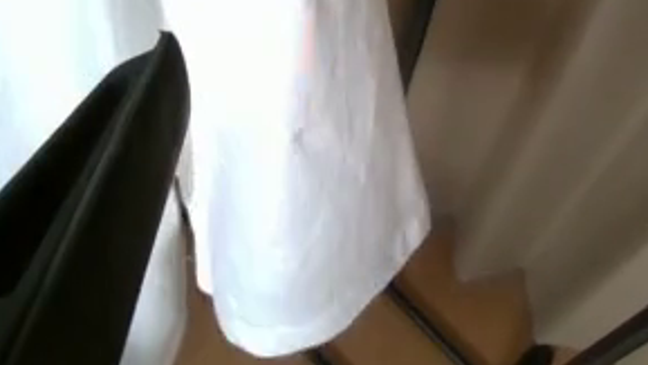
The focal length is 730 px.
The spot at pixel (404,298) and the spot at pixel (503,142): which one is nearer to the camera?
spot at pixel (503,142)
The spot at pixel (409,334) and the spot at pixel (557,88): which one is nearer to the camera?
spot at pixel (557,88)
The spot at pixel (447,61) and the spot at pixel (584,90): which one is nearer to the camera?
spot at pixel (584,90)
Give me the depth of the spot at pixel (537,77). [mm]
841
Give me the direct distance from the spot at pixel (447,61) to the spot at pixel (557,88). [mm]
204
